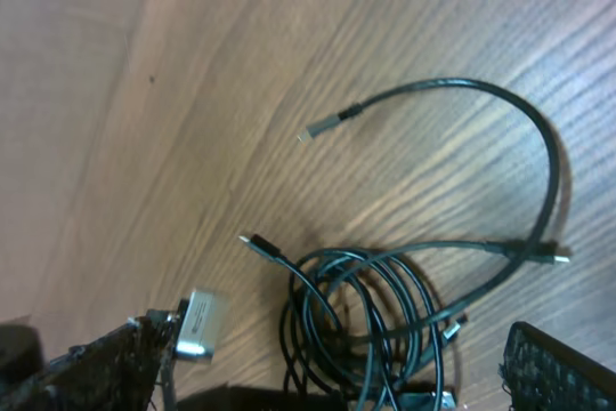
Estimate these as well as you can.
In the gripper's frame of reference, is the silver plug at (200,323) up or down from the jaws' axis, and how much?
It's 9.2 cm down.
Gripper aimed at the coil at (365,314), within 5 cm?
no
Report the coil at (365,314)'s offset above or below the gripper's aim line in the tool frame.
It's 10.8 cm down in the gripper's frame.
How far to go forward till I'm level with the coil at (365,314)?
13.3 cm ahead.
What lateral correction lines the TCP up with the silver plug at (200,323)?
8.7 cm to the left, approximately.
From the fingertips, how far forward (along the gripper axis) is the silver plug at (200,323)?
It's 10.5 cm.
